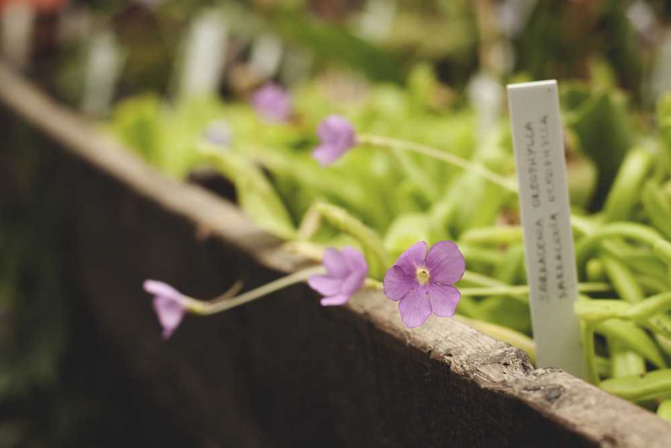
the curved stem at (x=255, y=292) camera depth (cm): 33
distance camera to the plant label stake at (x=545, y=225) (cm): 28
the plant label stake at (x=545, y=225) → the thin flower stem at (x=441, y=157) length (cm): 6
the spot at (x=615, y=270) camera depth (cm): 31
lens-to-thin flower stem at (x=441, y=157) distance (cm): 33
